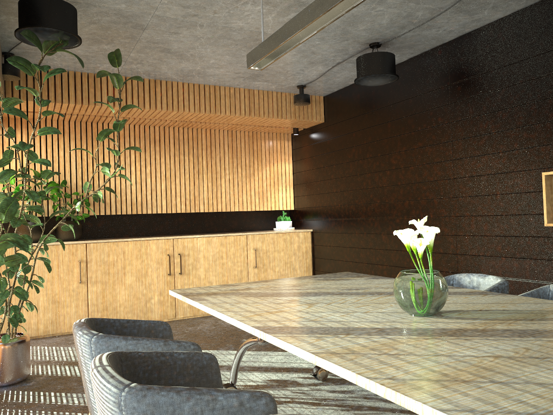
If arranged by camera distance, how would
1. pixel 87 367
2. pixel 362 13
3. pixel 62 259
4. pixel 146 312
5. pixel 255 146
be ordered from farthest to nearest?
pixel 255 146 → pixel 146 312 → pixel 62 259 → pixel 362 13 → pixel 87 367

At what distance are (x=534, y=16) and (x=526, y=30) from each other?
5.5 inches

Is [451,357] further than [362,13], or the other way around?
[362,13]

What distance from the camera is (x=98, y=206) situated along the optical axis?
24.2 feet

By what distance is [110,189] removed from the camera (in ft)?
16.5

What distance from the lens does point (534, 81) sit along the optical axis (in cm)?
467

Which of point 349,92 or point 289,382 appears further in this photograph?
point 349,92

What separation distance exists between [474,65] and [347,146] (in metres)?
2.48

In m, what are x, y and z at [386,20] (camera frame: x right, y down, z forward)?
(1.14, -1.93, 4.95)

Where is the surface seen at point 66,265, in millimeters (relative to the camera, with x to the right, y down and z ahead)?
(-2892, 791, 6584)

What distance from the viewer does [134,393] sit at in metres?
1.66

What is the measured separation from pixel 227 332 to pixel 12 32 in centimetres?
427

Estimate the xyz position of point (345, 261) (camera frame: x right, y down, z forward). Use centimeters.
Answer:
(109, 85, 756)

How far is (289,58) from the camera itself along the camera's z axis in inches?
238

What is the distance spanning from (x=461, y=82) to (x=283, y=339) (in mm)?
4349

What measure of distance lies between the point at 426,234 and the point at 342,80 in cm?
491

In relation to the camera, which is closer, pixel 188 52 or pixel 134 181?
pixel 188 52

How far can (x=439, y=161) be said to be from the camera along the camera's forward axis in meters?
5.78

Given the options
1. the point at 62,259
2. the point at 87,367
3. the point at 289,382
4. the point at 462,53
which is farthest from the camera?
the point at 62,259

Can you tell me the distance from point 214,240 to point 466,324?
554 centimetres

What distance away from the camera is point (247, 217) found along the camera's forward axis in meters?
8.73

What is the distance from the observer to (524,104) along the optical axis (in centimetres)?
480

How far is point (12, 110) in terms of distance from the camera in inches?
159
